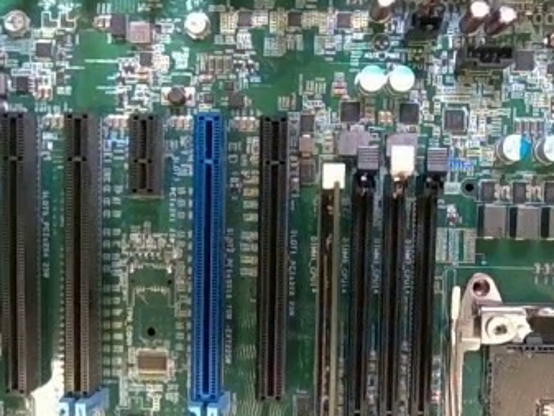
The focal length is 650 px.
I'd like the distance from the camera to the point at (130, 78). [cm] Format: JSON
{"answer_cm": 21.1}
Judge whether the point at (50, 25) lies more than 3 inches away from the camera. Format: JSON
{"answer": true}
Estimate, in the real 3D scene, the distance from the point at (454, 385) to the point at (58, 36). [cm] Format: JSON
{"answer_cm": 16.5}
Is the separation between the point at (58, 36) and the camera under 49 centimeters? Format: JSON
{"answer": true}
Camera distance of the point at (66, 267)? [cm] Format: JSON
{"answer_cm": 20.5}
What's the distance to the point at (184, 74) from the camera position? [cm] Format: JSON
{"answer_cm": 21.1}
